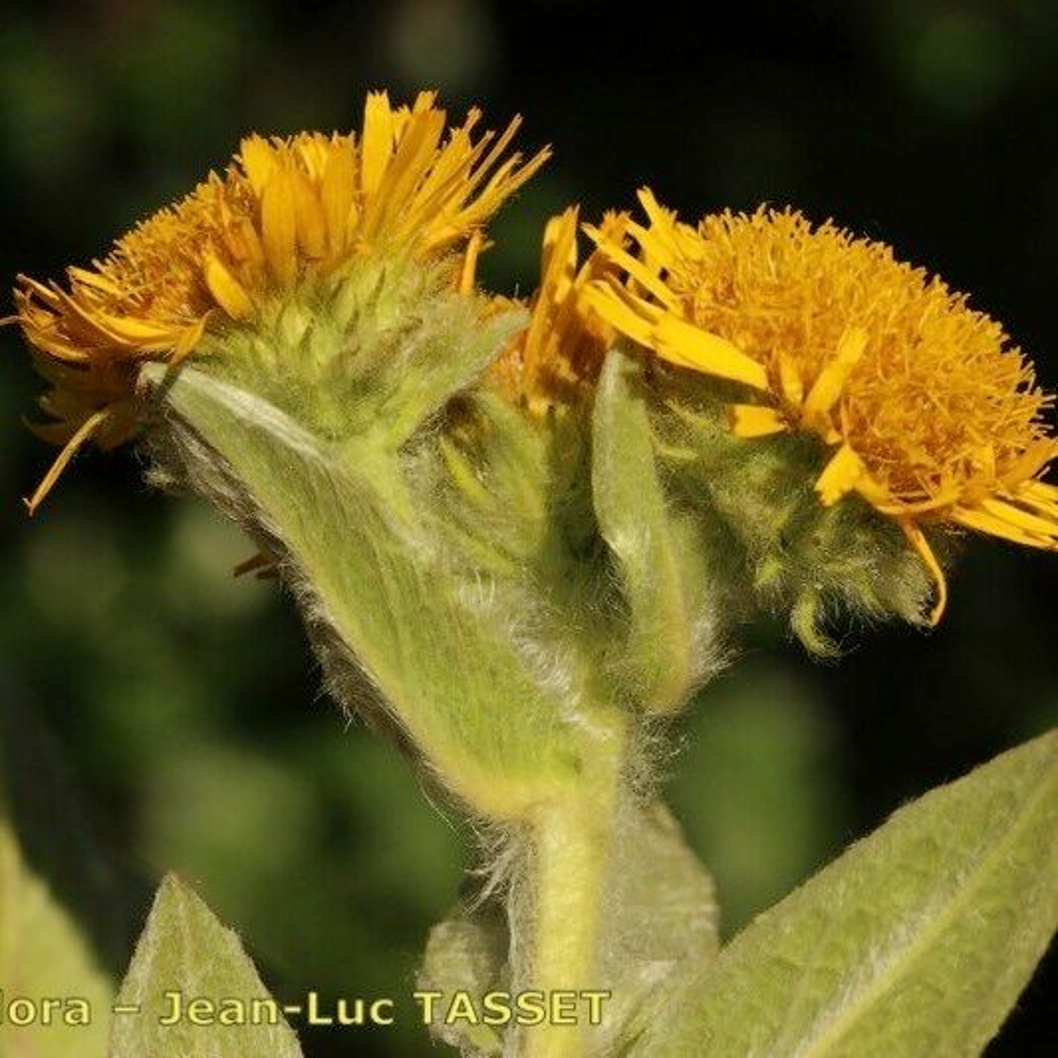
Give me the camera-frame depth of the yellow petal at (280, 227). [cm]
18.9 cm
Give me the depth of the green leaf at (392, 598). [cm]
18.9 cm
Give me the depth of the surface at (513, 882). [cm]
19.6 cm
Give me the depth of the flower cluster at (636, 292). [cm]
19.4 cm
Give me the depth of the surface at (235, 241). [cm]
19.0 cm
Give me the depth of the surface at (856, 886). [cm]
18.6 cm
